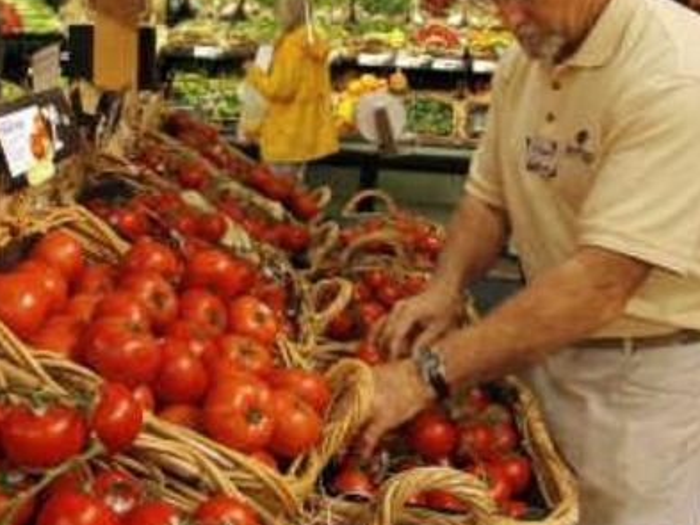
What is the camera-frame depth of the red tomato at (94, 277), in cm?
202.7
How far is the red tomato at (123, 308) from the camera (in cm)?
181.2
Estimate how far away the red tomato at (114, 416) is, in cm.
141.0
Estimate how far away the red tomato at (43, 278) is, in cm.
187.9
